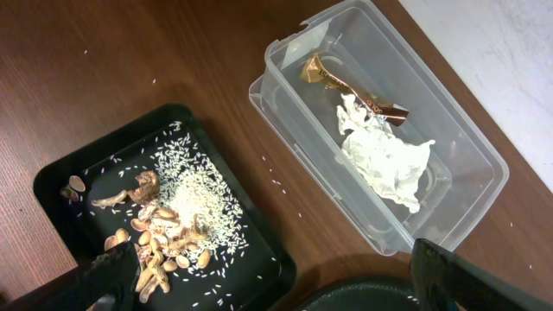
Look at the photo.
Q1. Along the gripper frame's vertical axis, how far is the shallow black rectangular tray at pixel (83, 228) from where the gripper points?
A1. Down by 14.7 cm.

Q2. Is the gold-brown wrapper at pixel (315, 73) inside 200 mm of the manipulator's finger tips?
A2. No.

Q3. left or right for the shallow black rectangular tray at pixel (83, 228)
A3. Left.

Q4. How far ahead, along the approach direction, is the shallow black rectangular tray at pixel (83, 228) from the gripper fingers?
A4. Approx. 18.5 cm.

